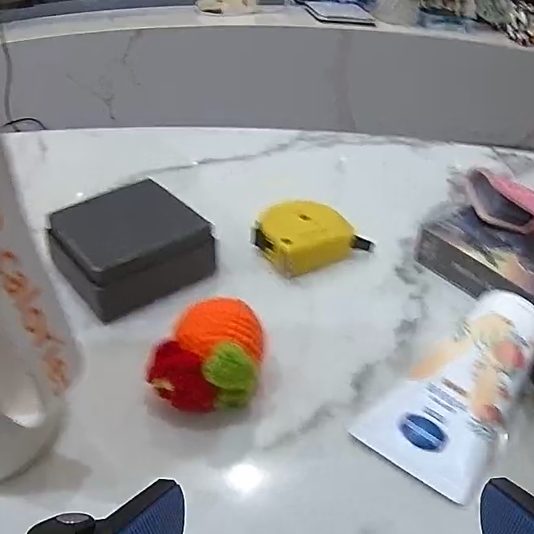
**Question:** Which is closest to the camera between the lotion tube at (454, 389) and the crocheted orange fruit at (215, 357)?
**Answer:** the crocheted orange fruit

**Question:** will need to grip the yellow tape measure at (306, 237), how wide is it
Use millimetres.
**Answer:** roughly 54 mm

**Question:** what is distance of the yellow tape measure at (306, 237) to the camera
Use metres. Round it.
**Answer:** roughly 0.32 m

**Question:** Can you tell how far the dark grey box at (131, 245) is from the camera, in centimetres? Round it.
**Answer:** roughly 28 cm

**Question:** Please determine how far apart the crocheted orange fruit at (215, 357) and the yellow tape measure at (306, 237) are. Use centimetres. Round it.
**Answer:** roughly 12 cm

